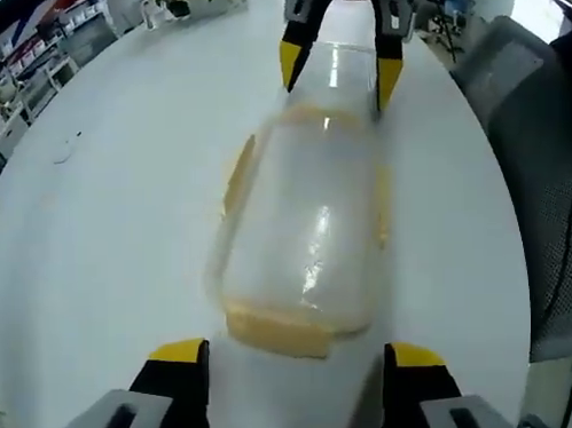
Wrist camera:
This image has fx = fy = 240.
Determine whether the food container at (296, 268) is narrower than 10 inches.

yes

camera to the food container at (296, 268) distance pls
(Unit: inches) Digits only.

6.1

